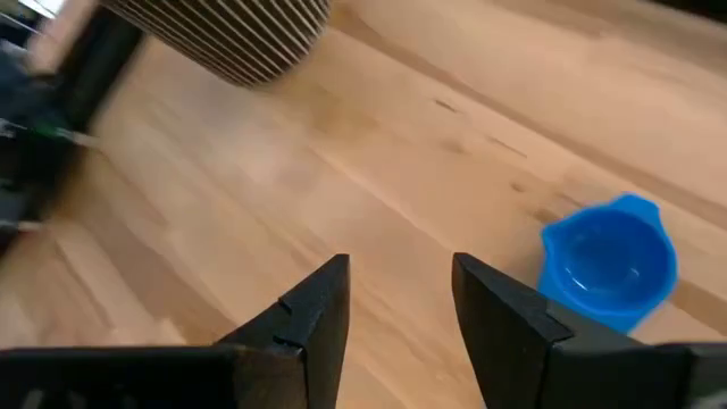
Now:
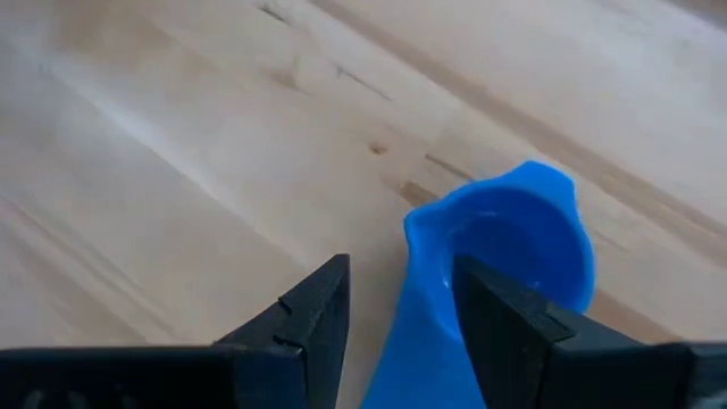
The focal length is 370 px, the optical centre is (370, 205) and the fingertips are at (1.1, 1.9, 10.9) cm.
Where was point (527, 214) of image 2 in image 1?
[628, 228]
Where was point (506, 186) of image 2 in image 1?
[608, 210]
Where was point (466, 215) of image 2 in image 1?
[581, 231]
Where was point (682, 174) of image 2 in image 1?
out of view
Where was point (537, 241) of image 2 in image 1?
[637, 247]
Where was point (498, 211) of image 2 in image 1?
[604, 228]
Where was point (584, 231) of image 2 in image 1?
[671, 239]
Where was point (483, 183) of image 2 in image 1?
[592, 209]
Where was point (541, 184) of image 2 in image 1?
[635, 209]
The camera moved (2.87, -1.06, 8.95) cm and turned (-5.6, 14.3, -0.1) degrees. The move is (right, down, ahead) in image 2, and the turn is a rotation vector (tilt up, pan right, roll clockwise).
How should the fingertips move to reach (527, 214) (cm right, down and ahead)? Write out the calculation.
In image 1: (628, 228)
Lens distortion: small
Without the rotation = (628, 228) rotated by (5.6, -14.3, 0.1) degrees = (509, 191)
Parallax in y = 191 - 214 = -23 px
Pixels from centre = 191 - 205 = -14 px
Depth = (focal length * move down - pixels from centre * move ahead) / parallax = (370 * (-1.06) - (-14) * 8.95) / (-23) = (-392.2 - (-125.3)) / (-23) = -266.9 / (-23) = 11.6 cm
Right of the camera = (x - centre x) * depth / focal length = (527 - 370) * 11.6 / 370 = 4.9 cm
Down from the camera = (y - centre y) * depth / focal length = (214 - 205) * 11.6 / 370 = 0.3 cm
From the fingertips = (right, down, depth) - fingertips = (4.9, 0.3, 11.6) - (1.1, 1.9, 10.9) = (3.8, -1.6, 0.7) cm
Between the fingers? maybe
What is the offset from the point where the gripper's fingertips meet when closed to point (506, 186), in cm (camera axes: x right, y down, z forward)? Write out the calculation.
In image 1: (608, 210)
Lens distortion: small, but the parallax is too slight for a reliable depth
Estimated depth: about 12.1 cm
Right of the camera = (x - centre x) * depth / focal length = (506 - 370) * 12.1 / 370 = 4.4 cm
Down from the camera = (y - centre y) * depth / focal length = (186 - 205) * 12.1 / 370 = -0.6 cm
From the fingertips = (right, down, depth) - fingertips = (4.4, -0.6, 12.1) - (1.1, 1.9, 10.9) = (3.3, -2.5, 1.2) cm
Between the fingers? no
